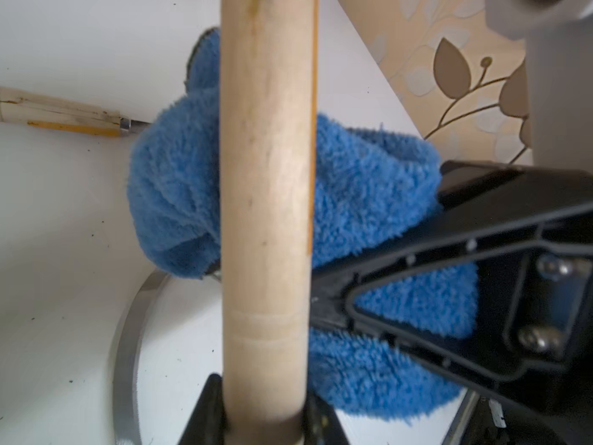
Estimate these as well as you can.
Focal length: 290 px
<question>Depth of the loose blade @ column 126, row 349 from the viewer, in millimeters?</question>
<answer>The camera is 188 millimeters from the loose blade @ column 126, row 349.</answer>
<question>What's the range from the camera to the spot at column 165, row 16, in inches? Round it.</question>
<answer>13 inches from the camera.</answer>
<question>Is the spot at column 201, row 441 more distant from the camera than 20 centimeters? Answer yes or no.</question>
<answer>No</answer>
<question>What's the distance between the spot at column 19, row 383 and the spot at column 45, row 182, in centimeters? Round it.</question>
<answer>~13 centimeters</answer>
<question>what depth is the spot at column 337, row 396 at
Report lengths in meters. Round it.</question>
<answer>Approximately 0.09 meters.</answer>
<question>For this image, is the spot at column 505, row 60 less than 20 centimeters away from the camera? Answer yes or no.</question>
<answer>No</answer>
